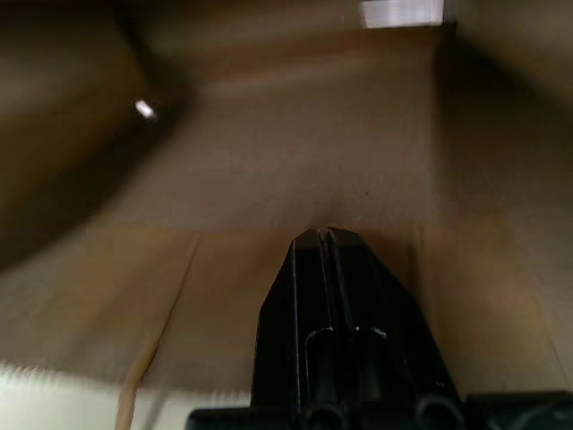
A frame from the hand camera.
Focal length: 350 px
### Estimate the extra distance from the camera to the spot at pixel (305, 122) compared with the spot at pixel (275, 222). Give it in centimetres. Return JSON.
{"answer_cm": 4.9}

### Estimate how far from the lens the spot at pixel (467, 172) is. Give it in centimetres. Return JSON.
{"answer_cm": 11.8}

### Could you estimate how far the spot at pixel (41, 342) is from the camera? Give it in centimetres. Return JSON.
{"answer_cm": 9.8}

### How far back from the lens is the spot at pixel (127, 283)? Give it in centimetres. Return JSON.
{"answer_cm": 11.0}

